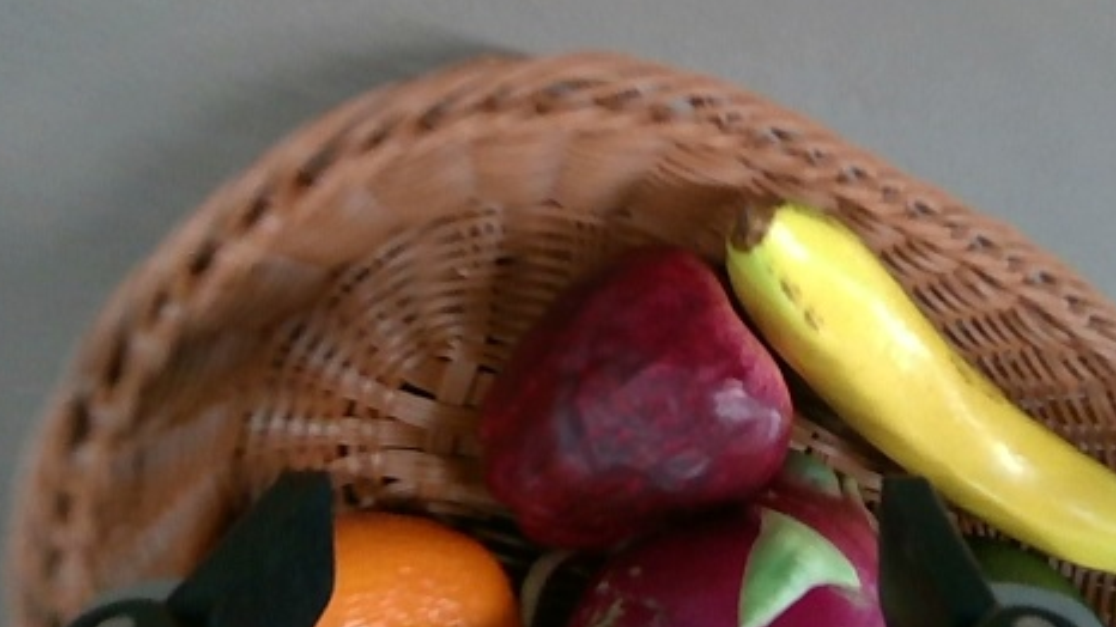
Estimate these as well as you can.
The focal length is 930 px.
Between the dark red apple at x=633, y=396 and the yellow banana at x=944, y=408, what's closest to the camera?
dark red apple

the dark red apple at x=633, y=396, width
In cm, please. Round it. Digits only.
8

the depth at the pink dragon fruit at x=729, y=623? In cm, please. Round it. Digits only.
21

